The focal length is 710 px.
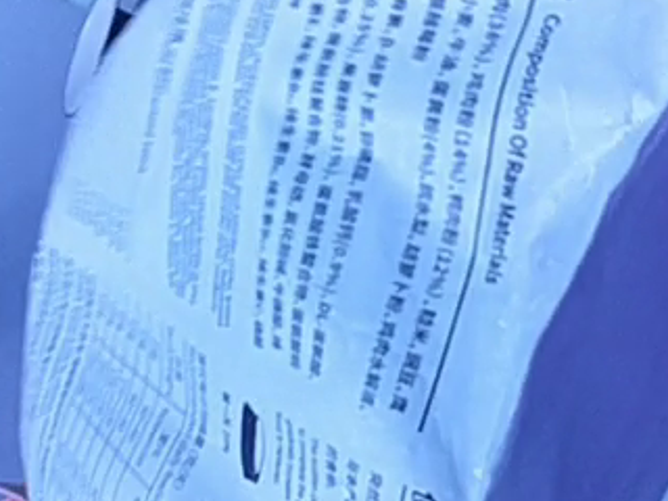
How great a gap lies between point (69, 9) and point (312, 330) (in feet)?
2.606

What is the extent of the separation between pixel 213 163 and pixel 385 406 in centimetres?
7.5

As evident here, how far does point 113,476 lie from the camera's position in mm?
193

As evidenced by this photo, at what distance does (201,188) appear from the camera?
18.0 centimetres

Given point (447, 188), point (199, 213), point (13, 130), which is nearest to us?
point (447, 188)

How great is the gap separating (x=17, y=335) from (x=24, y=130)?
0.754ft

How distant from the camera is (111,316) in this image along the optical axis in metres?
0.206

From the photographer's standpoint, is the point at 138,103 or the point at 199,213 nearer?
the point at 199,213

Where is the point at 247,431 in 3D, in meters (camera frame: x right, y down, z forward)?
(-0.021, 0.043, 0.167)

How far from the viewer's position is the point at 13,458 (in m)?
0.711

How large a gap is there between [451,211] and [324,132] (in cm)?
3.7

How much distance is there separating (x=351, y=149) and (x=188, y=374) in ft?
0.247

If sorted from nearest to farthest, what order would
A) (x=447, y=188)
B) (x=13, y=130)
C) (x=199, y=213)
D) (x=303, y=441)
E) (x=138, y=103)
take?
(x=447, y=188) < (x=303, y=441) < (x=199, y=213) < (x=138, y=103) < (x=13, y=130)

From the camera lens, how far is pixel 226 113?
0.175 metres

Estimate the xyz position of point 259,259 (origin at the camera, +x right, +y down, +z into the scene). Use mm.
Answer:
(-17, 2, 166)

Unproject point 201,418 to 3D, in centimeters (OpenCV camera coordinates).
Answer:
(-3.5, 4.2, 17.6)

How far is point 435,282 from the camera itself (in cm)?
13.7

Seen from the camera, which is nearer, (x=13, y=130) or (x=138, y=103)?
(x=138, y=103)

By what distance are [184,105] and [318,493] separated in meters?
0.105

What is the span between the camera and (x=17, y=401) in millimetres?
724

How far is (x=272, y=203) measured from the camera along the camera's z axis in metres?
0.163

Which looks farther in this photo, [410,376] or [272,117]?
[272,117]

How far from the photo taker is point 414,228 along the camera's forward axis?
0.140 m
